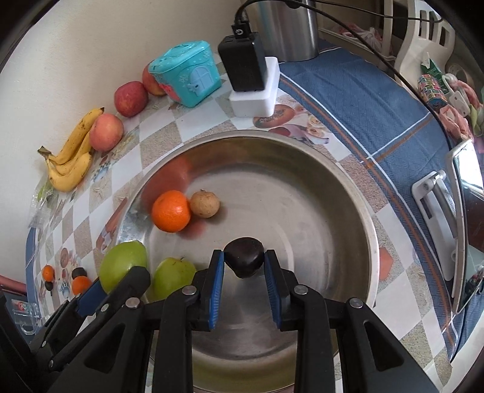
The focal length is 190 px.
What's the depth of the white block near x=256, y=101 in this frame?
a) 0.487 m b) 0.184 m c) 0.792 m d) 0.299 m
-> b)
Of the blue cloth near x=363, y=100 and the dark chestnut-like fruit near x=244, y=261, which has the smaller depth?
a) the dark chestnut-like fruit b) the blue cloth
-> a)
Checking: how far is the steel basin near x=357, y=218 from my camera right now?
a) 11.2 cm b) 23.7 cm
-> a)
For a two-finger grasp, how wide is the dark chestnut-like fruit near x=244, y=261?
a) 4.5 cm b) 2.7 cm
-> b)
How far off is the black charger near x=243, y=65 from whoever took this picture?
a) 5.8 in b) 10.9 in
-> a)
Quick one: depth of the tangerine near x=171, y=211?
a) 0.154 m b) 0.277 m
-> a)
